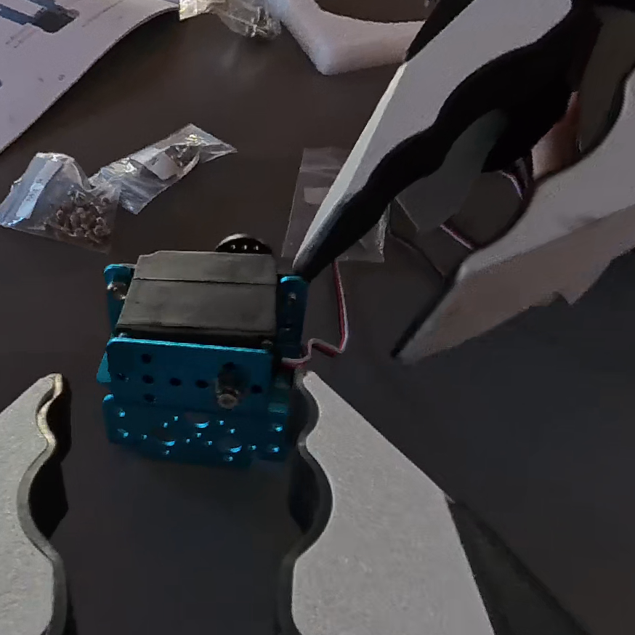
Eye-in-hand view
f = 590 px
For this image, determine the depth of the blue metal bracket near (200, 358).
about 6 in

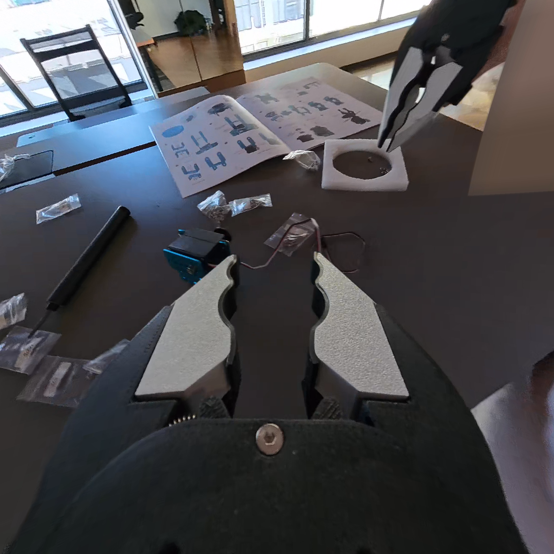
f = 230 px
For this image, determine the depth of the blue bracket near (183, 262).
about 8 in

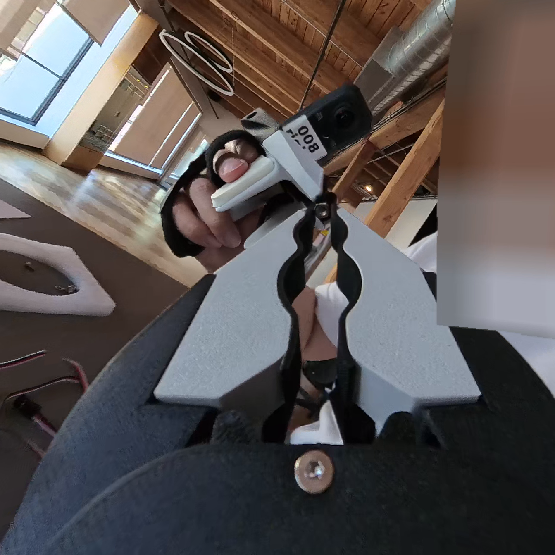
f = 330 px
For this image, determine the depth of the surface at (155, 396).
about 3 in

